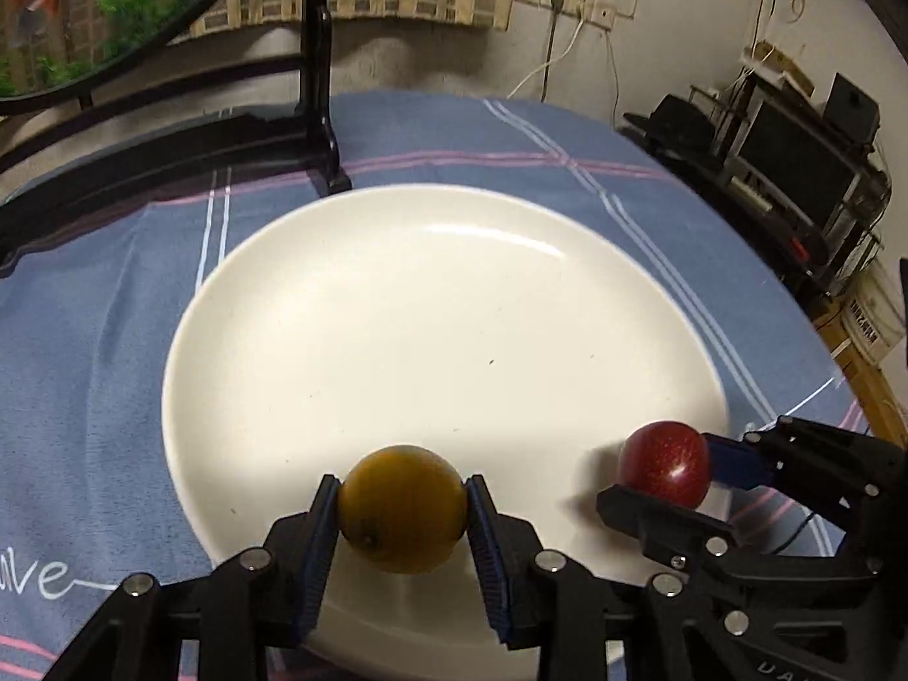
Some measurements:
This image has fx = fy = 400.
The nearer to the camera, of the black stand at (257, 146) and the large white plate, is the large white plate.
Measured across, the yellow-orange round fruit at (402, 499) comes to 0.036m.
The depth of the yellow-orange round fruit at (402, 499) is 0.101m.
